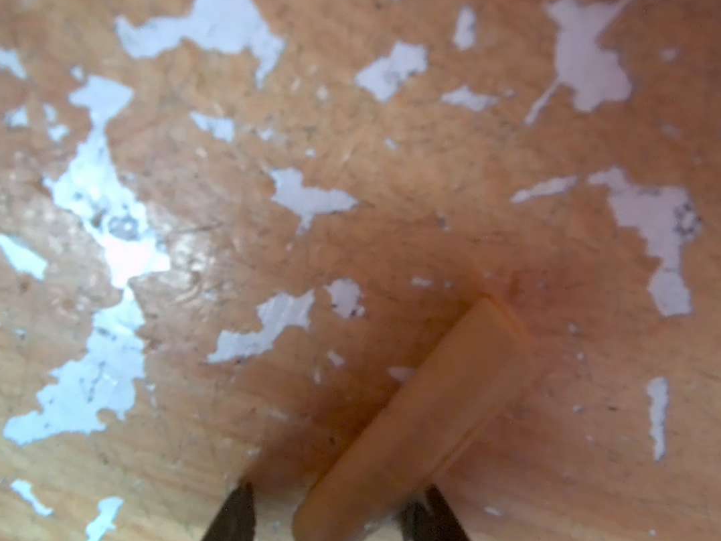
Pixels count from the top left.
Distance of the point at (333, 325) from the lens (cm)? It's 8.4 cm away.
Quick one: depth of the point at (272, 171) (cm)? Roughly 7.3 cm from the viewpoint.
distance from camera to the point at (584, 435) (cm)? I'd estimate 9.6 cm.
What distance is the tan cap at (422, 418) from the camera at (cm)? Depth: 8.3 cm.
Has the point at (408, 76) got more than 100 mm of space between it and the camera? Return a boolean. false
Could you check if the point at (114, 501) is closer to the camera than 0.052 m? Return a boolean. false
